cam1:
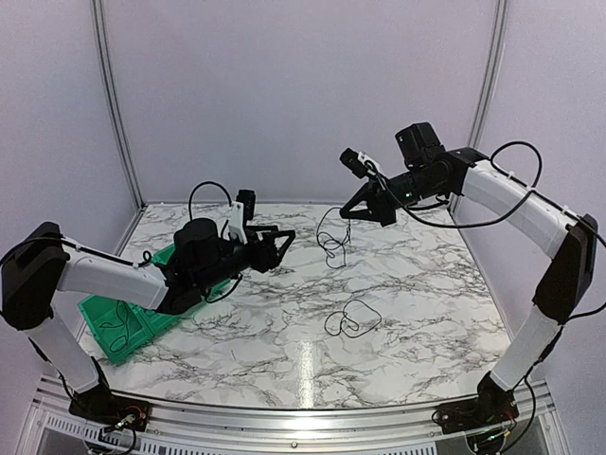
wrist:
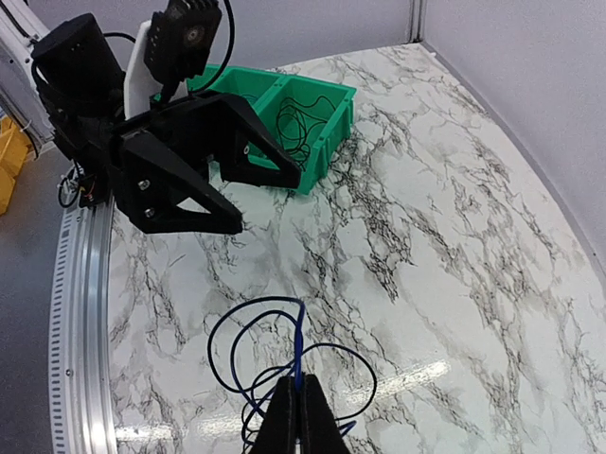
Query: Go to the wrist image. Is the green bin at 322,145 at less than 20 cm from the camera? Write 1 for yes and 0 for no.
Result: 0
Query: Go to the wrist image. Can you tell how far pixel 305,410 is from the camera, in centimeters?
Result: The distance from the camera to pixel 305,410 comes out to 7.2 cm.
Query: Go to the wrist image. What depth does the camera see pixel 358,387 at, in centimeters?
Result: The camera is separated from pixel 358,387 by 32.4 cm.
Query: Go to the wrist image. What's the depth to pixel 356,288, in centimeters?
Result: From the look of it, pixel 356,288 is 38.6 cm from the camera.
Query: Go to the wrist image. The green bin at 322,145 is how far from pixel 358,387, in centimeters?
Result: The Euclidean distance from pixel 358,387 to the green bin at 322,145 measures 29.6 cm.
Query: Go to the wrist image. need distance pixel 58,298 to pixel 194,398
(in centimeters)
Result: Pixel 58,298 and pixel 194,398 sit about 29.4 cm from each other.
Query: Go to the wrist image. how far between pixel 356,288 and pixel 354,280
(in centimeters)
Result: Pixel 356,288 and pixel 354,280 are 1.0 cm apart.
